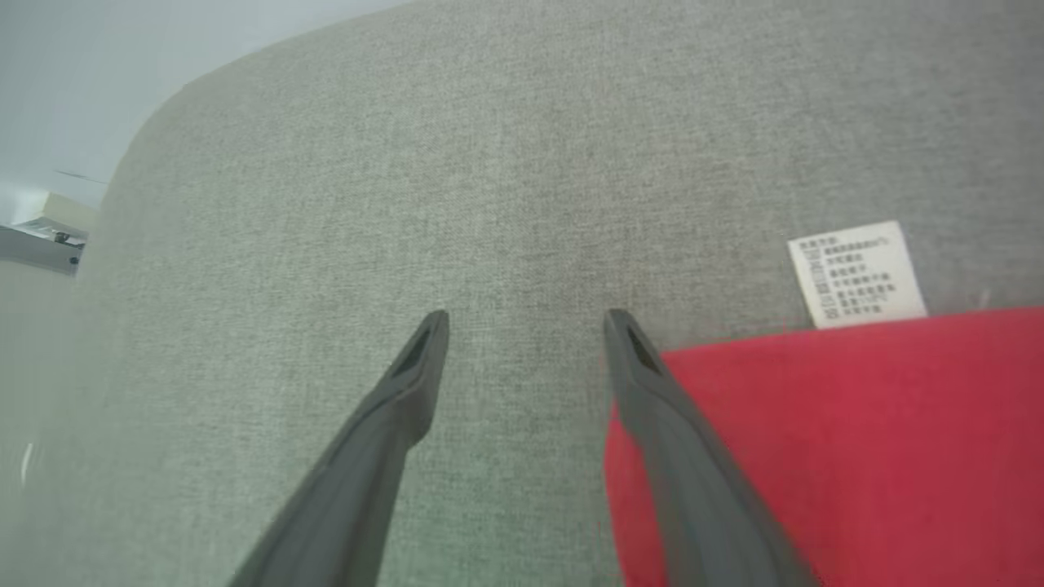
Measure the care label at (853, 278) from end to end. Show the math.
Actual size ≈ 2.7 cm
Opposite edges: (801, 289), (912, 267)
Apparent size = √((912 - 801)² + (289 - 267)²) = 113 px
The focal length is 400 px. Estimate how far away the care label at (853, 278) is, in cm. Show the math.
Distance = focal length × actual size / apparent size = 400 × 2.7 / 113 = 9.6 cm
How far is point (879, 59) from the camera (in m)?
0.11
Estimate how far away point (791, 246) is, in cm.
10.3
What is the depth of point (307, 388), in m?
0.13
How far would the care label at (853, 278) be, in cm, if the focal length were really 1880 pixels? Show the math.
Distance = focal length × actual size / apparent size = 1880 × 2.7 / 113 = 44.9 cm
